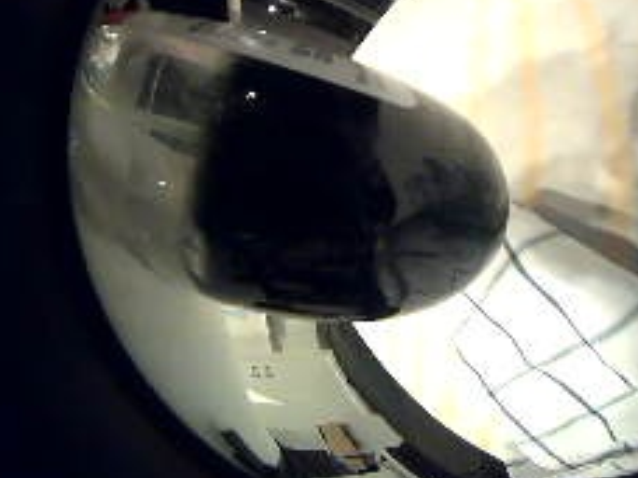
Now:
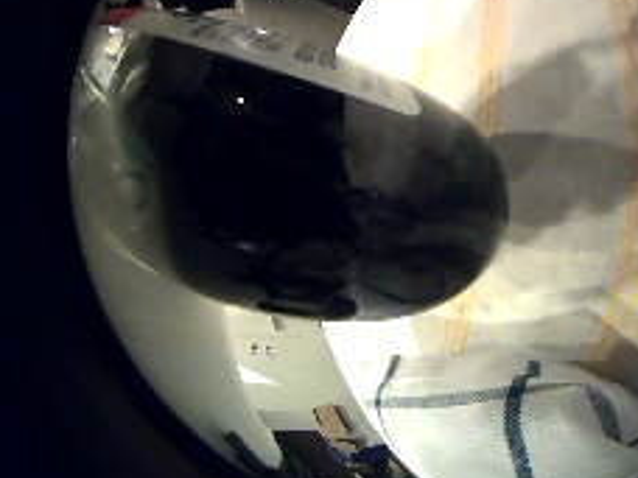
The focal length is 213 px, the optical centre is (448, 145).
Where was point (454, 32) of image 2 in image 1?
[458, 83]
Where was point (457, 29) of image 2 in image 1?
[459, 82]
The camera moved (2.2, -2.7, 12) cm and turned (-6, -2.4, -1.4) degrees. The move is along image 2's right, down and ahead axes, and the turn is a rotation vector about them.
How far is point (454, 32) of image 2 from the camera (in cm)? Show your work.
Match in image 1: (458, 83)
Lens distortion: too large to triangulate
Estimated depth: about 14.2 cm
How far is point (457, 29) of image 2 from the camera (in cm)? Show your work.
Match in image 1: (459, 82)
Lens distortion: too large to triangulate
Estimated depth: about 13.9 cm
